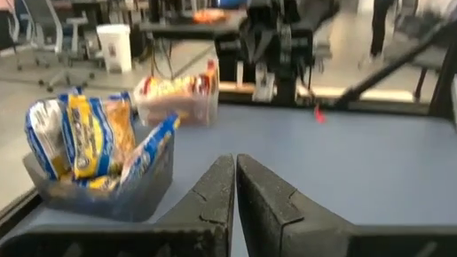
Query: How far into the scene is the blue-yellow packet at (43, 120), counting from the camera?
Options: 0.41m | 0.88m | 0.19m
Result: 0.41m
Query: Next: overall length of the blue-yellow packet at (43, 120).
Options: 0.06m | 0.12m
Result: 0.12m
